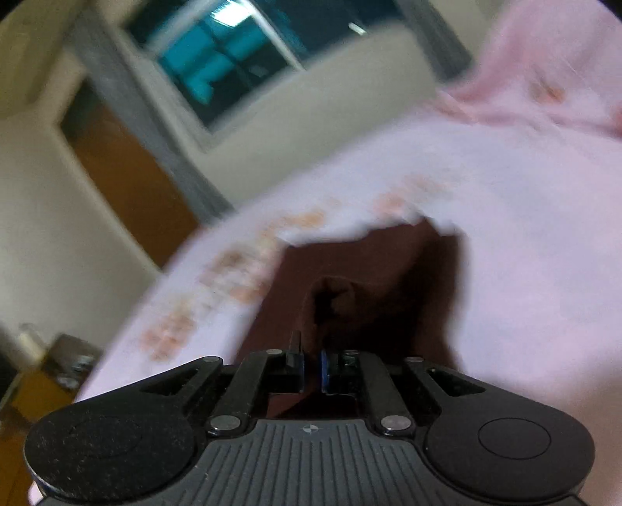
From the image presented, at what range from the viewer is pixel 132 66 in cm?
144.0

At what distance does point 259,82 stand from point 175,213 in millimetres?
1165

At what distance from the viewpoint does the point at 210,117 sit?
170.3 centimetres

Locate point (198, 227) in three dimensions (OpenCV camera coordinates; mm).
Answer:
(-846, -332, 2086)

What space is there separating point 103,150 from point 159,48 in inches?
38.50

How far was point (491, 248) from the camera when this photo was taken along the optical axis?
232mm

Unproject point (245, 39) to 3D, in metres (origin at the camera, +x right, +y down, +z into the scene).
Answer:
(-0.407, -1.472, 1.371)

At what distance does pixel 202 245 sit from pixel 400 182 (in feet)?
3.069

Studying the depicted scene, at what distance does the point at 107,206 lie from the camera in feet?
6.965

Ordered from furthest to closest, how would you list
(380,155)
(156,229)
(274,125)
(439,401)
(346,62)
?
1. (156,229)
2. (274,125)
3. (346,62)
4. (380,155)
5. (439,401)

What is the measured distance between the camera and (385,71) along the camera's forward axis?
4.336 feet

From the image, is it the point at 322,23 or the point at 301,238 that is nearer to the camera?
the point at 301,238

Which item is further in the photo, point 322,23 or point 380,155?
point 322,23

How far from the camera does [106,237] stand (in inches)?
83.95

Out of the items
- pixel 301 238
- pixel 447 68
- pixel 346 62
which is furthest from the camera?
pixel 346 62

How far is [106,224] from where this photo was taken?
2.163 meters

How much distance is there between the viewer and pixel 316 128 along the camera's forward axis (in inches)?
62.57

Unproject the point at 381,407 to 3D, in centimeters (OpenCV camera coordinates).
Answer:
(1.8, 3.4, 6.4)

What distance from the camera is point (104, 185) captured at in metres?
2.011

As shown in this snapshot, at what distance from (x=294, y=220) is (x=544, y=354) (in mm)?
583

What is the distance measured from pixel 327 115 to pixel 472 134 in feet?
4.241

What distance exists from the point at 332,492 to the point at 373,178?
1.913 ft
